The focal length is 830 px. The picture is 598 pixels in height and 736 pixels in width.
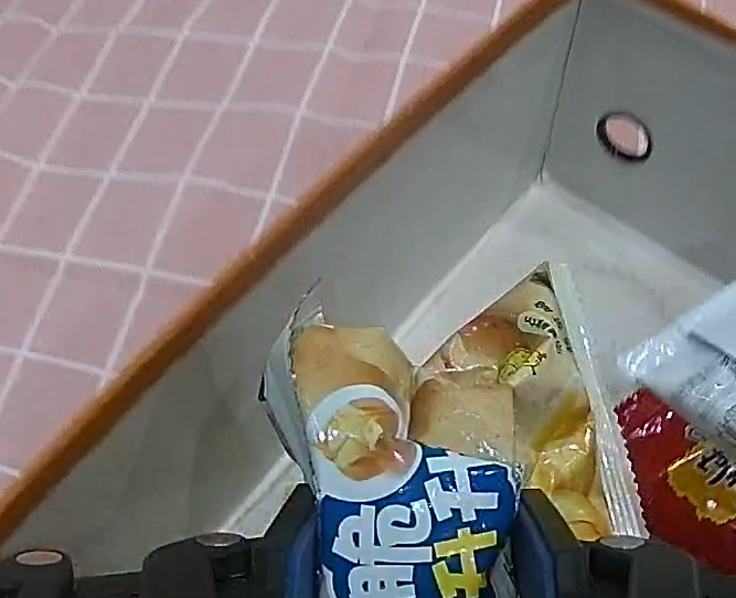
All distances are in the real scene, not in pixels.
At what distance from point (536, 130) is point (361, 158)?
126 millimetres

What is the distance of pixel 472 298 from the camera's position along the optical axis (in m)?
0.306

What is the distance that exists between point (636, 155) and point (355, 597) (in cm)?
22.6

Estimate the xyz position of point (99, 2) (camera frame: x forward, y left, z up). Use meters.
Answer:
(0.411, 0.147, 0.160)

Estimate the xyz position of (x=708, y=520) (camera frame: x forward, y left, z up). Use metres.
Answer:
(0.224, -0.101, -0.066)

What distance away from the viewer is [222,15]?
1.314ft

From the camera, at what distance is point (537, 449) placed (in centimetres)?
15.8

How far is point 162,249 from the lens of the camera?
12.58 inches

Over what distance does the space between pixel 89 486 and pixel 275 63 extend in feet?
0.843

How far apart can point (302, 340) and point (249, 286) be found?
4.5cm

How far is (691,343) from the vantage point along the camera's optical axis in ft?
0.599

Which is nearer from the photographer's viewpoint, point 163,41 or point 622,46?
point 622,46

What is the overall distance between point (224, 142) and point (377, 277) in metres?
0.132

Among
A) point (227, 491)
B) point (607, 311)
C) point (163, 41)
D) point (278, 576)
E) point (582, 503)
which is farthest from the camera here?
point (163, 41)

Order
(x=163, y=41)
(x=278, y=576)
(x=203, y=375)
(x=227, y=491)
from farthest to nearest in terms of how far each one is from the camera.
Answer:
(x=163, y=41) > (x=227, y=491) > (x=203, y=375) > (x=278, y=576)

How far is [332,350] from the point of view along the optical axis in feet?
0.478

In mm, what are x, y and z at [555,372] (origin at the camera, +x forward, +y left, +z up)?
(165, -38, -15)

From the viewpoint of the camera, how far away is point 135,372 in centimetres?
16.7

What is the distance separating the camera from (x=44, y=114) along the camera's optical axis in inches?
14.32

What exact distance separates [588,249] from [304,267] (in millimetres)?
153

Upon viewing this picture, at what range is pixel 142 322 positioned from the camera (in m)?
0.301

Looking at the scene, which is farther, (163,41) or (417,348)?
(163,41)

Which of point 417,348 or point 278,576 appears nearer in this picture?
point 278,576
